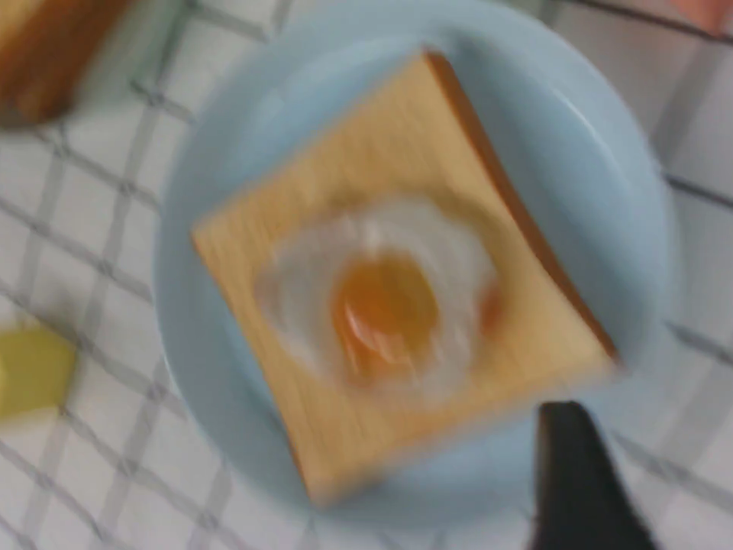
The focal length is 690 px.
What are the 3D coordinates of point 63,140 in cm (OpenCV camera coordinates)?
(-14.5, -6.5, 34.4)

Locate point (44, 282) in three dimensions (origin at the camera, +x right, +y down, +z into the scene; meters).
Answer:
(-0.161, 0.004, 0.360)

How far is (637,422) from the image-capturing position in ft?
0.698

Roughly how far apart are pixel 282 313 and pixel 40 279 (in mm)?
195

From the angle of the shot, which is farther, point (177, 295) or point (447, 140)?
point (177, 295)

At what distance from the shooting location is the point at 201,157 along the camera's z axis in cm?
26.6

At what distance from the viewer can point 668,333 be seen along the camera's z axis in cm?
20.5

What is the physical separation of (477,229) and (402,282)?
27 mm

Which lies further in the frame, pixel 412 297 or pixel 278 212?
pixel 278 212

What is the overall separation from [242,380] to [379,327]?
0.332ft

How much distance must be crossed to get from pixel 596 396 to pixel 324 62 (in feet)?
0.482

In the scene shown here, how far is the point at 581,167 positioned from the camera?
20.5 centimetres

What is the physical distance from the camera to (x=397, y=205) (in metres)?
0.208

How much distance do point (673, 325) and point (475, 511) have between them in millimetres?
91

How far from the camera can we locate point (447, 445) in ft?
0.794

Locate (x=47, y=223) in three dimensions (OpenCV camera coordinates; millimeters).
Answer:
(-158, -25, 355)

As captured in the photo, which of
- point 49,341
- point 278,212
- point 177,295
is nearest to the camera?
point 278,212

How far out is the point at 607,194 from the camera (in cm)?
20.1

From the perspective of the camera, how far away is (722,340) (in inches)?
7.78

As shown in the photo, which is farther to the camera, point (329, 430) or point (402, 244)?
point (329, 430)

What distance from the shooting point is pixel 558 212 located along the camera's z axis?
21.2 centimetres

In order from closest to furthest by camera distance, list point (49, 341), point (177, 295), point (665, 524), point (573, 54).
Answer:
point (573, 54) < point (665, 524) < point (177, 295) < point (49, 341)

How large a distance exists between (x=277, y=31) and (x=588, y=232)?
0.126m
